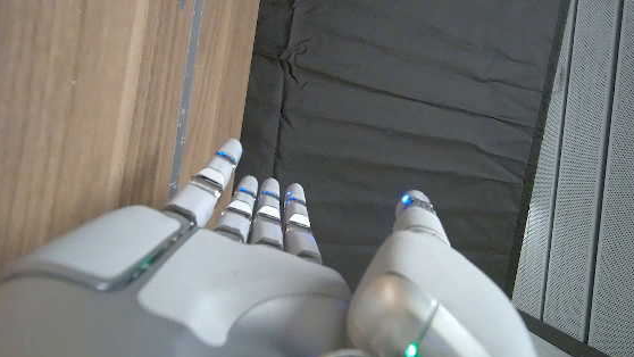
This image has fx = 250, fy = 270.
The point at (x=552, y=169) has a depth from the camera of 1392 mm.
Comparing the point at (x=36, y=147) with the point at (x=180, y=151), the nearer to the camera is the point at (x=36, y=147).
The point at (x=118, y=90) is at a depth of 149 mm.
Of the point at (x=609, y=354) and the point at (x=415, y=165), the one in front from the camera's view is the point at (x=415, y=165).
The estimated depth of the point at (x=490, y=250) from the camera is 754 mm.
